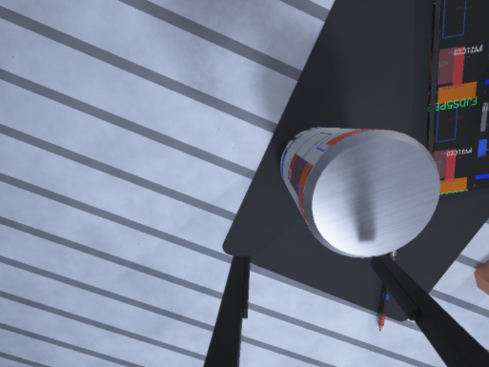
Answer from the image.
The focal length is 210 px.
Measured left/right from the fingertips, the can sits 2.7 centimetres right.
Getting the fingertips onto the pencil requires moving 12.7 centimetres right, 14.2 centimetres down and 10.5 centimetres forward.
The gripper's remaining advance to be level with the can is 1.2 centimetres.
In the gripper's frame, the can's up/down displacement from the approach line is 3.6 centimetres up.
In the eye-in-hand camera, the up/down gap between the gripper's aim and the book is 11.2 centimetres up.
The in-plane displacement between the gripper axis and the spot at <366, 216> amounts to 3.1 centimetres right and 2.0 centimetres up.
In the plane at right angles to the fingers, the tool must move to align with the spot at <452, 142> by 16.0 centimetres right and 4.4 centimetres up.
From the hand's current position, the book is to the right.
